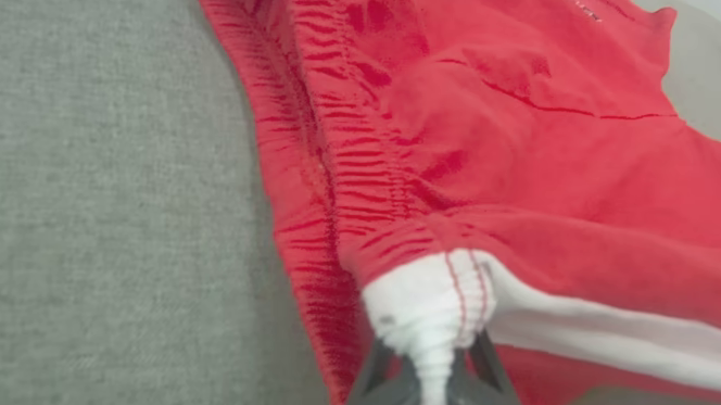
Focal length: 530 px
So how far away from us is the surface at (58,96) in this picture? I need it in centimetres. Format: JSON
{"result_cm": 15.3}
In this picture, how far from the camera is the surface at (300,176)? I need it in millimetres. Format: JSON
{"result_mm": 159}
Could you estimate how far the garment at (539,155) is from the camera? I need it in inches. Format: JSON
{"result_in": 8.4}
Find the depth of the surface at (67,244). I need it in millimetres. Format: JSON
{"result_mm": 129}
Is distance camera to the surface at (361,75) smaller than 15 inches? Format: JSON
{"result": true}
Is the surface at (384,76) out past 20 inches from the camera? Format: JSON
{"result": false}
